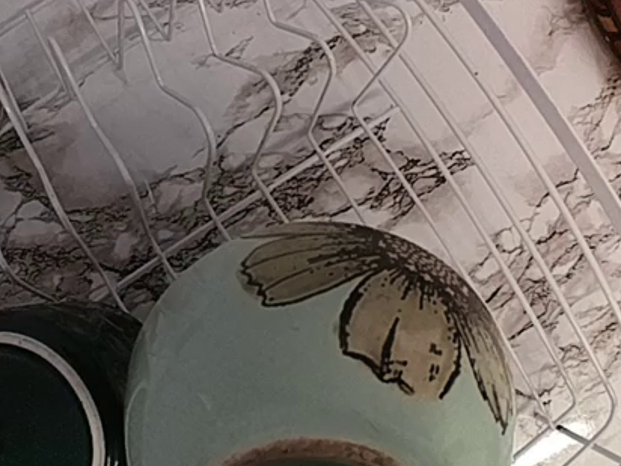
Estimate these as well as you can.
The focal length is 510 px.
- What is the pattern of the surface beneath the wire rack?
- White marble with dark veins
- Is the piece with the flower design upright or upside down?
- It is upside down.
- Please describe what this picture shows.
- The picture shows a pale green bowl with a brown flower design and a dark piece of crockery, both upside down in a white wire dish rack on a marble-patterned surface.
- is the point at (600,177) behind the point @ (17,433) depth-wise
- yes
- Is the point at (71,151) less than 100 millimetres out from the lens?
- no
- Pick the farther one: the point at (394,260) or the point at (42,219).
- the point at (42,219)
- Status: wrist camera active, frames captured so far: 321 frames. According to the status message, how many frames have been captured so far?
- 321 frames
